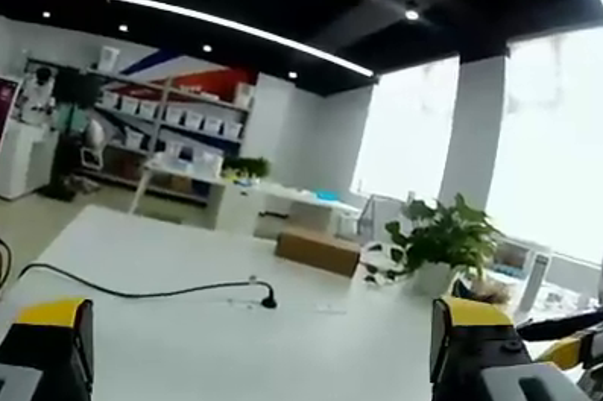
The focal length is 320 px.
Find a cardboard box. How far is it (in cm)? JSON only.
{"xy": [313, 249], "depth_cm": 112.9}
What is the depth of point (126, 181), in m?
5.724
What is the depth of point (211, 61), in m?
6.667
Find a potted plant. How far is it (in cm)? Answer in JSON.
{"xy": [448, 242], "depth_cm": 100.0}
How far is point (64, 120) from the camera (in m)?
4.271
